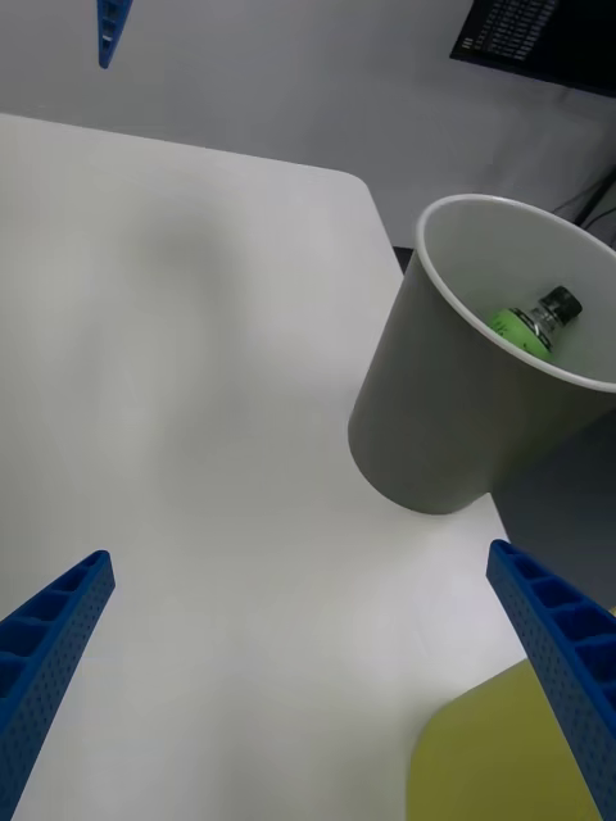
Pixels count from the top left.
**Facing the same way as the lens, would the bottle located at x=538, y=329 be off to your right or left?**
Right.

**Should the operator aim the camera further left or right to frame the bottle located at x=538, y=329 in the middle?**
Right.

